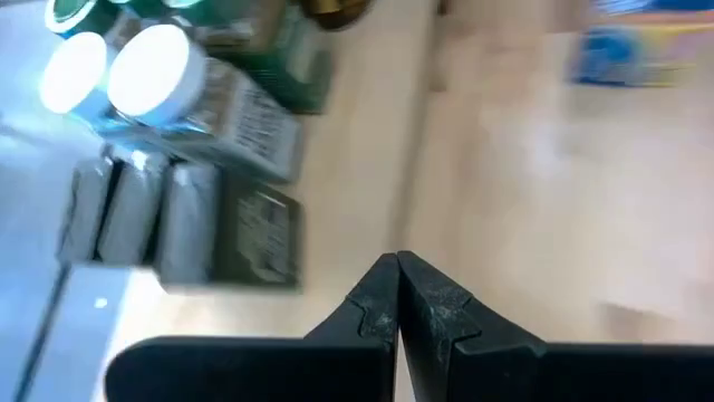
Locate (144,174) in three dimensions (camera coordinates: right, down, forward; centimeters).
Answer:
(-10.2, -1.4, 17.0)

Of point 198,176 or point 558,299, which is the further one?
point 558,299

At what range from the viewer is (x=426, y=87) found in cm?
27.6

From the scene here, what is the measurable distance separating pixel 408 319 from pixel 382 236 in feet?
0.419

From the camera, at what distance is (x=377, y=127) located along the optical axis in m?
0.231

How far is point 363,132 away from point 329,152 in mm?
26

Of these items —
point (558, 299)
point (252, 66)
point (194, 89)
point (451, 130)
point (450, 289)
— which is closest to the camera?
point (450, 289)

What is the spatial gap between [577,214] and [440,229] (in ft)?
0.274

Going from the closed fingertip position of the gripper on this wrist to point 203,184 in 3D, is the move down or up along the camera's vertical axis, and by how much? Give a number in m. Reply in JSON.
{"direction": "up", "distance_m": 0.027}

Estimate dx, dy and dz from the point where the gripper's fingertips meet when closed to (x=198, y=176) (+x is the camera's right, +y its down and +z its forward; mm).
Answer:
(-82, -31, 50)

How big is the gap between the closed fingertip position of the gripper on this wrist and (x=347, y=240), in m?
0.111

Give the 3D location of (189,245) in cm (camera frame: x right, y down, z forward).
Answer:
(-7.2, 1.7, 15.1)

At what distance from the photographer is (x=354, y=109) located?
240 millimetres

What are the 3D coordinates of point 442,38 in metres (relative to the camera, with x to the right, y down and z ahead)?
(0.065, -0.129, 0.282)

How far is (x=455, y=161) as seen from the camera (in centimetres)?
25.4

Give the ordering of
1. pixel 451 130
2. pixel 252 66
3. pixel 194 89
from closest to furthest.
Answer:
pixel 194 89, pixel 252 66, pixel 451 130

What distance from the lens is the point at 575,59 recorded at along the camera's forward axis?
9.56 inches

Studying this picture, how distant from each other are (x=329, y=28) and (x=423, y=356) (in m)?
0.246

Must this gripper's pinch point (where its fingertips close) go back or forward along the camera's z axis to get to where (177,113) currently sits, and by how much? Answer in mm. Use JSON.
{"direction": "forward", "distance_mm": 47}

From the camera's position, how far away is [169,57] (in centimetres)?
15.1

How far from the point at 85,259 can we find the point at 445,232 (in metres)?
0.202

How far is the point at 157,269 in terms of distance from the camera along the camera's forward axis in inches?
6.12

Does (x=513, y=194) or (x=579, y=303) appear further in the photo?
(x=513, y=194)

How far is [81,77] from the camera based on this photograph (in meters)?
0.167

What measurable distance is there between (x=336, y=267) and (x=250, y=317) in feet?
0.215

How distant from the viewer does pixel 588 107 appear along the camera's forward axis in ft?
0.761
